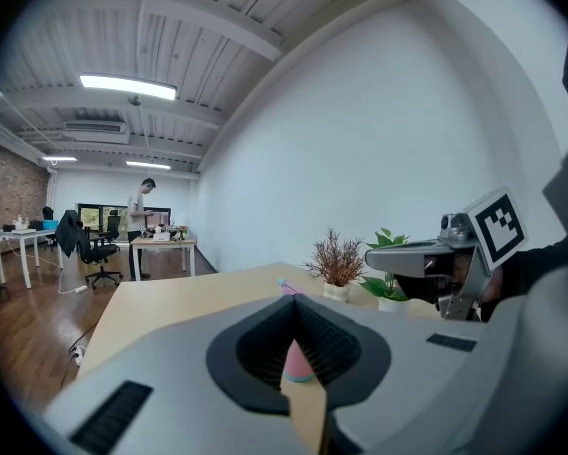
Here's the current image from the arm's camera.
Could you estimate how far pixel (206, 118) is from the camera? 239cm
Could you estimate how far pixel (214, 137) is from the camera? 350cm
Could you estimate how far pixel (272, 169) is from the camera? 142cm
